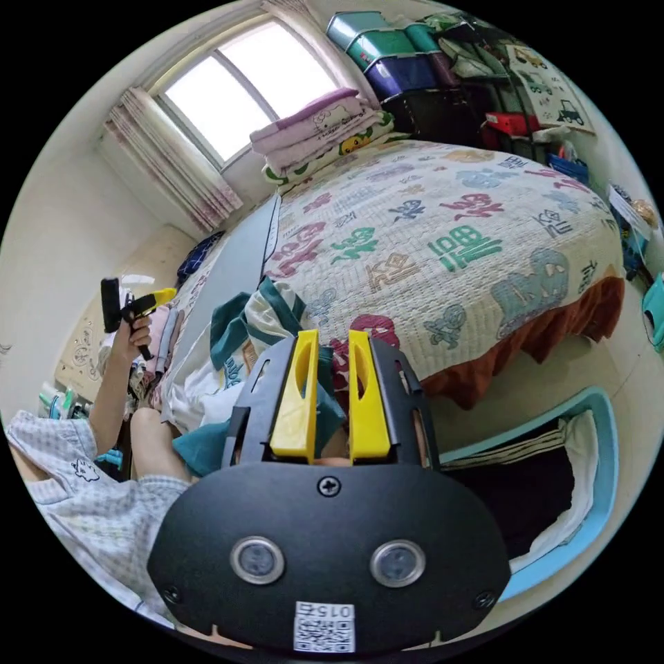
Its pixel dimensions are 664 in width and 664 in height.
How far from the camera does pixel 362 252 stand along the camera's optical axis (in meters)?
0.343

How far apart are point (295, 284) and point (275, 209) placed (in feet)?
2.681

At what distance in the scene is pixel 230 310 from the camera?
377 millimetres

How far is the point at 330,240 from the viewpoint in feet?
1.389

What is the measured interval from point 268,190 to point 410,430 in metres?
2.120

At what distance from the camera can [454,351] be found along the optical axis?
0.780 ft

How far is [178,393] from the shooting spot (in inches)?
16.04

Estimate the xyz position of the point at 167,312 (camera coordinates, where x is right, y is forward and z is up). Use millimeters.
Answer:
(-770, 735, 114)

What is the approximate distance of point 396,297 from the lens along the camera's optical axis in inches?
10.35

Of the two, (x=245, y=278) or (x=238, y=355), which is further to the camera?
(x=245, y=278)

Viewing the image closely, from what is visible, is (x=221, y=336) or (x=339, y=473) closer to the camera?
(x=339, y=473)

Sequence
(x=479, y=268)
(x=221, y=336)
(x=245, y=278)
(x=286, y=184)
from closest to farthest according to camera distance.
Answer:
(x=479, y=268), (x=221, y=336), (x=245, y=278), (x=286, y=184)

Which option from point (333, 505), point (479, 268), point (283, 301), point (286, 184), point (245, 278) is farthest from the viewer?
point (286, 184)

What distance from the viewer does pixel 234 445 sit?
0.195 ft

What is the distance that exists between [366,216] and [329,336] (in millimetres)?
314

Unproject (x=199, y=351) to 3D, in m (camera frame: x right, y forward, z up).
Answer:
(-0.330, 0.430, -0.037)

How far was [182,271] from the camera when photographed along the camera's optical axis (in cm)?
137.2

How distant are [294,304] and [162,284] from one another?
5.868 ft

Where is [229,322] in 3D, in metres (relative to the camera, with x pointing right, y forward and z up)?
(-0.211, 0.377, 0.030)

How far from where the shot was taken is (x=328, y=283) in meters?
0.345

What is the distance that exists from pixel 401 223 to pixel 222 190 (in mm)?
1874

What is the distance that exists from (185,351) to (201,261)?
1.279 meters

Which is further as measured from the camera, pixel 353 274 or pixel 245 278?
pixel 245 278
